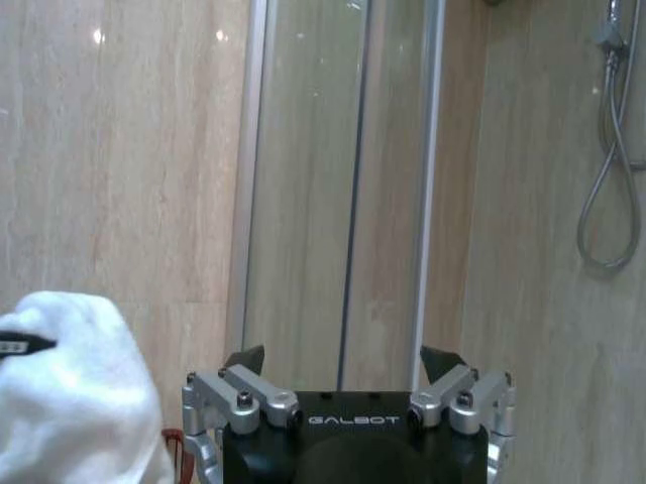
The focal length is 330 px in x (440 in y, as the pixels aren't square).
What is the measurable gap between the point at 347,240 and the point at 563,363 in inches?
34.32

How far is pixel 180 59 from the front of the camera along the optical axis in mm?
666

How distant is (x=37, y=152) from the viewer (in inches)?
21.89

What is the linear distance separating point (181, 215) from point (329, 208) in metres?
0.363

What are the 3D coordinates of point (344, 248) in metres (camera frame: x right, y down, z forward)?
(0.024, 0.004, 0.452)

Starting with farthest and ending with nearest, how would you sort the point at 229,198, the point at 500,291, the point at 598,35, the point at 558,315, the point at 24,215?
the point at 500,291 → the point at 558,315 → the point at 598,35 → the point at 229,198 → the point at 24,215

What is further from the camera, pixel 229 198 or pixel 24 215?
pixel 229 198

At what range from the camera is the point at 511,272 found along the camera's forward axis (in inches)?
42.69

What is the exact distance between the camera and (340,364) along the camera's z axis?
0.440m

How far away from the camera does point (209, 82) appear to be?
70.1cm

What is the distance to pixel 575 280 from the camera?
0.930 meters

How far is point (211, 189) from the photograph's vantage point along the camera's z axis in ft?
2.346

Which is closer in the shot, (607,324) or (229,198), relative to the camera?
(229,198)

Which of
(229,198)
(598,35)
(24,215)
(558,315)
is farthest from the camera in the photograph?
(558,315)

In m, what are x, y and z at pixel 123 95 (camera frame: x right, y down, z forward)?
(-0.385, -0.211, 0.617)

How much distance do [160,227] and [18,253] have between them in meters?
0.220

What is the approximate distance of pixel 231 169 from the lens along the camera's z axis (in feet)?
2.422

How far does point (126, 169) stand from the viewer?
0.627 metres

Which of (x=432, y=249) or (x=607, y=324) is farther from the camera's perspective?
(x=432, y=249)

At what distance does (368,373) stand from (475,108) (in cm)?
102.5

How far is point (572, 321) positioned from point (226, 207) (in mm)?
975

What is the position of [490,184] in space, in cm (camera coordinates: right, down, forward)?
(57.3, -15.8, 115.5)

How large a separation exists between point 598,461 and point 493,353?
1.090 feet
